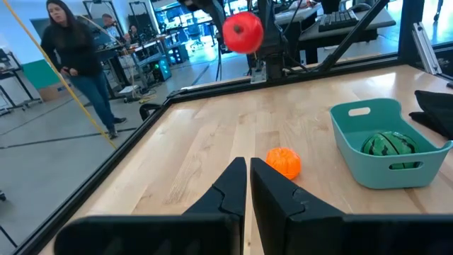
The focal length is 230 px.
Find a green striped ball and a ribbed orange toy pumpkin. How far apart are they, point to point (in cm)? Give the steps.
Green striped ball: pixel (386, 144), depth: about 28.3 cm
Ribbed orange toy pumpkin: pixel (282, 159), depth: about 33.1 cm
Gap across the image: about 12.2 cm
Depth gap = 33.1 - 28.3 = 4.8 cm
Straight-line distance = sqrt(gap across the image^2 + depth gap^2) = sqrt(12.2^2 + 4.8^2) = 13.1 cm
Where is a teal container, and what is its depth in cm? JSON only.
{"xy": [354, 127], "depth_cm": 39.6}
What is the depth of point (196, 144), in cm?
50.5
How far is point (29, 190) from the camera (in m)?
2.226
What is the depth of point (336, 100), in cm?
54.0
